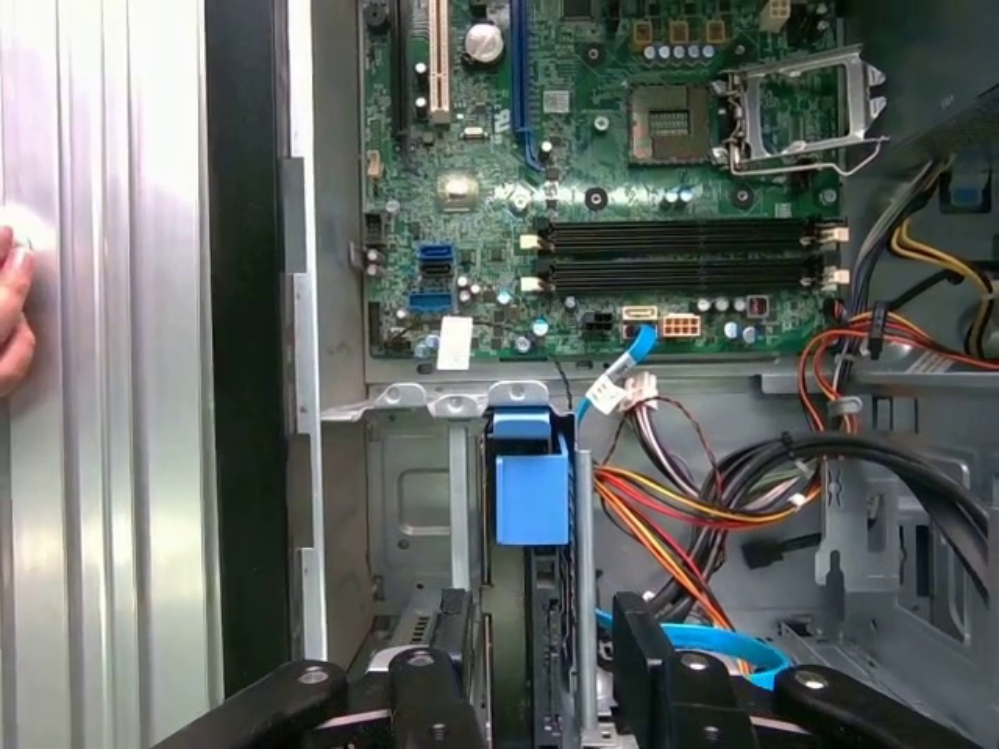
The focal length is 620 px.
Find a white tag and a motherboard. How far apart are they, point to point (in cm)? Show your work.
White tag: pixel (456, 328), depth ≈ 26.5 cm
Motherboard: pixel (559, 202), depth ≈ 32.0 cm
Gap across the image ≈ 8.6 cm
Depth gap = 32.0 - 26.5 = 5.5 cm
Straight-line distance = √(gap across the image² + depth gap²) = √(8.6² + 5.5²) = 10.2 cm
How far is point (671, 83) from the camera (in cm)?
31.7
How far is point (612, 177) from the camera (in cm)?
31.9
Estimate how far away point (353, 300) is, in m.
0.310
